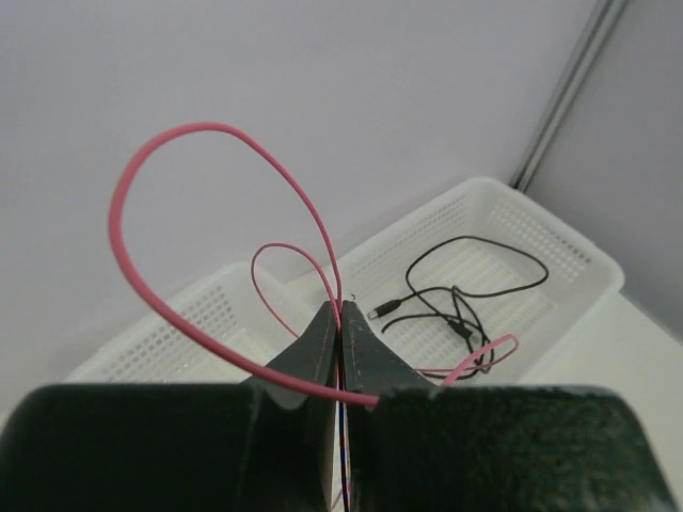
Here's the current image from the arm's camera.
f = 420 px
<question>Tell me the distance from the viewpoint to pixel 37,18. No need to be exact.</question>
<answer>roughly 27 centimetres</answer>
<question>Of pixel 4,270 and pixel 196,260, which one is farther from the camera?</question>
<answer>pixel 196,260</answer>
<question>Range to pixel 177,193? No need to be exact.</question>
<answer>roughly 42 centimetres</answer>
